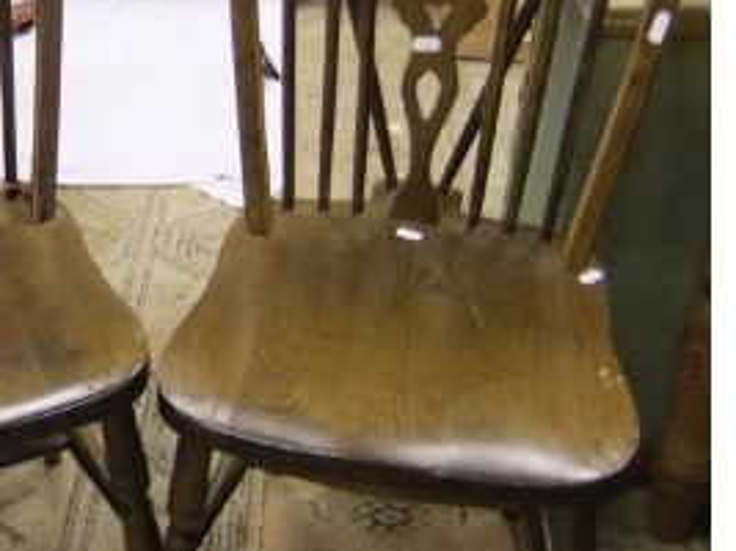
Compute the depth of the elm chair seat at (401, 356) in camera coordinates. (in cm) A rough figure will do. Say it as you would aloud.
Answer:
one hundred sixty-six centimetres
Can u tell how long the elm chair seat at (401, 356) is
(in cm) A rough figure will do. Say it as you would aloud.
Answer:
forty-one centimetres
